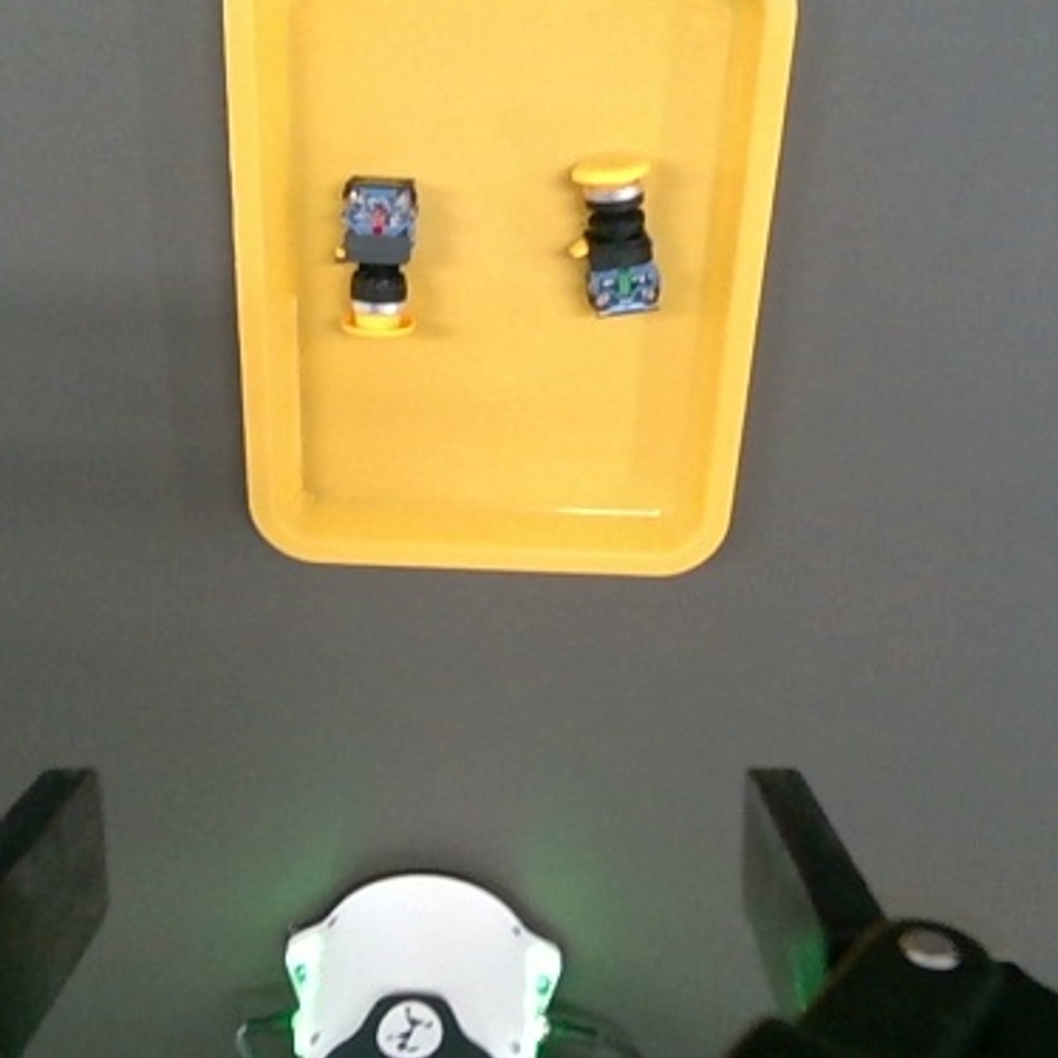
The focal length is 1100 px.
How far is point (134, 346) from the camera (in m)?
0.601
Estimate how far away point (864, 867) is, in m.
0.727
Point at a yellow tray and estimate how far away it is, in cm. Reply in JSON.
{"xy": [456, 57], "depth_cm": 53.8}
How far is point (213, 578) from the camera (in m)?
0.655
